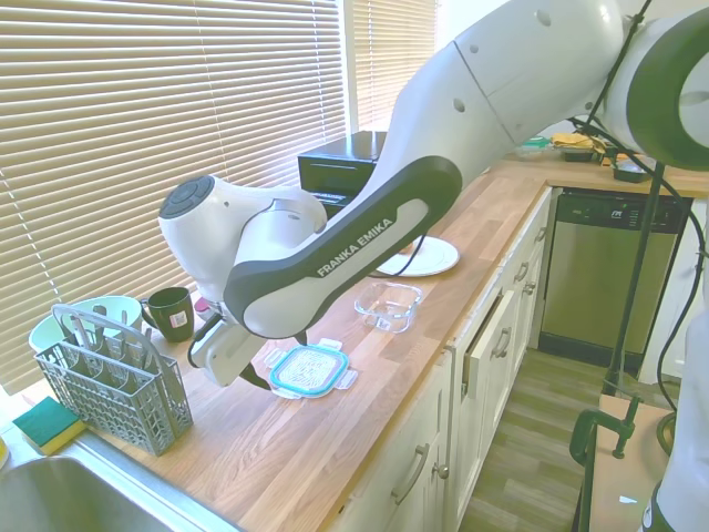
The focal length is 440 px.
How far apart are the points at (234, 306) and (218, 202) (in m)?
0.115
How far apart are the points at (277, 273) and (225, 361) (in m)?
0.233
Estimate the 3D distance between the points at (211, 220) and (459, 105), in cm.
26.9
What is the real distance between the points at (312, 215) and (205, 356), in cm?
22.8
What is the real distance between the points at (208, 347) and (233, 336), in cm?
3.5
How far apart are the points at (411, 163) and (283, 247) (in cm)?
15.3
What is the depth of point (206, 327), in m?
0.548
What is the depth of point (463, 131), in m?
0.355
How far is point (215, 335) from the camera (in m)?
0.557
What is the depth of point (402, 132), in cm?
36.7
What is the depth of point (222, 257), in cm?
48.3
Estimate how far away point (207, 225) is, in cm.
45.6
